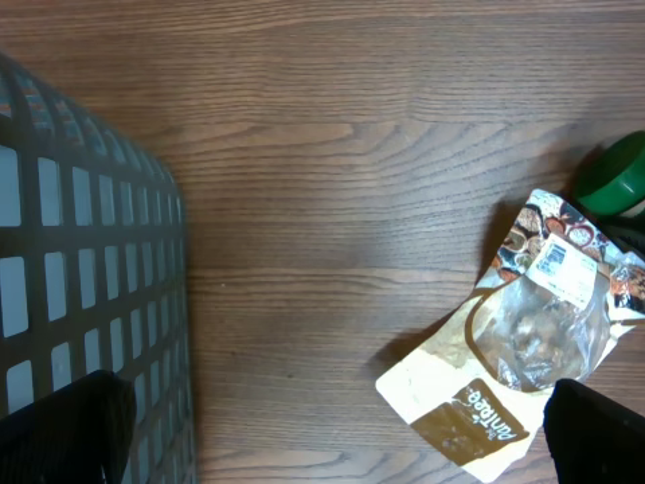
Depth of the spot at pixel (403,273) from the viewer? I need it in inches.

14.6 in

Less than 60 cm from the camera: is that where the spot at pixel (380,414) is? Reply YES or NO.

YES

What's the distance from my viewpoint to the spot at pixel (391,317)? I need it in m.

0.374 m

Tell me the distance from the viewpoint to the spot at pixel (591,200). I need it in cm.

31.2 cm

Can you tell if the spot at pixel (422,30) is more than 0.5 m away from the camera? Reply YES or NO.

NO

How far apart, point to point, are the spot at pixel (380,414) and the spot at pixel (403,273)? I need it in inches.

4.9 in

